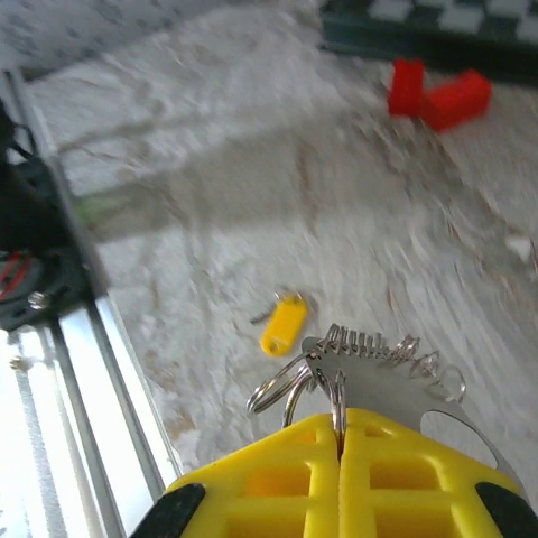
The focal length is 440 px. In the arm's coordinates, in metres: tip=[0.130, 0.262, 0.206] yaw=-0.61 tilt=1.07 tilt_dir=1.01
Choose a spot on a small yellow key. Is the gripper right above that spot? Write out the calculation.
Small yellow key: at (283, 323)
Spot straight below the gripper: (370, 526)
Error right in the picture ≈ -0.056 m
Error up in the picture ≈ 0.129 m
Picture right, in the arm's axes = (cos(yaw), sin(yaw)) = (cos(-0.61), sin(-0.61)) = (0.820, -0.573)
Picture up, in the arm's axes = (-sin(yaw), cos(yaw)) = (0.573, 0.820)
Move = error right × picture right + error up × picture up = -0.056 × (0.820, -0.573) + 0.129 × (0.573, 0.820) = (0.028, 0.138) m
New position = tip + move = (0.130, 0.262) + (0.028, 0.138) = (0.158, 0.400) m
Distance to move = √(0.028² + 0.138²) = 0.141 m
Lined up (within 0.02 m)? 0.141 ≥ 0.02, so no
